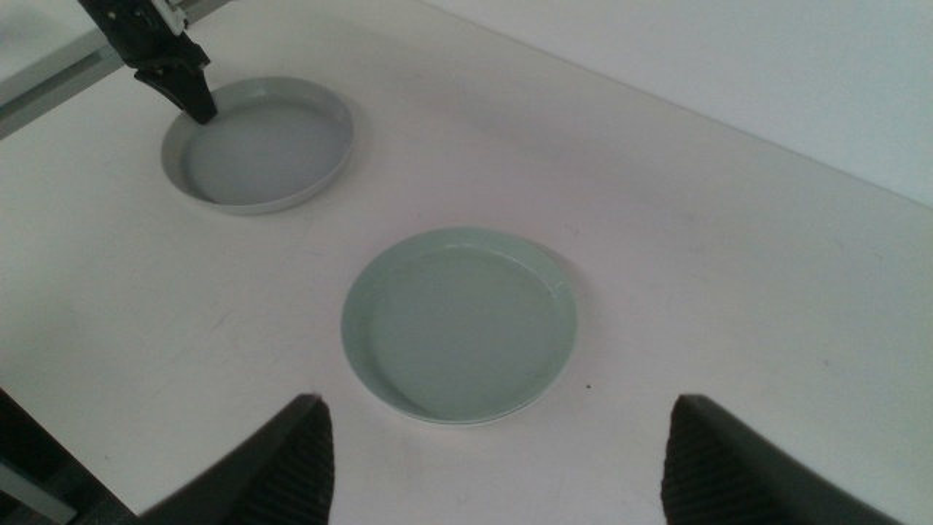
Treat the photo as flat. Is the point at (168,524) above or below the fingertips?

below

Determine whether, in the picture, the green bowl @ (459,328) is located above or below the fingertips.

above

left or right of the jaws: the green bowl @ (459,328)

left

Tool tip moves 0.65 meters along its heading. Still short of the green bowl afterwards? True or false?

false

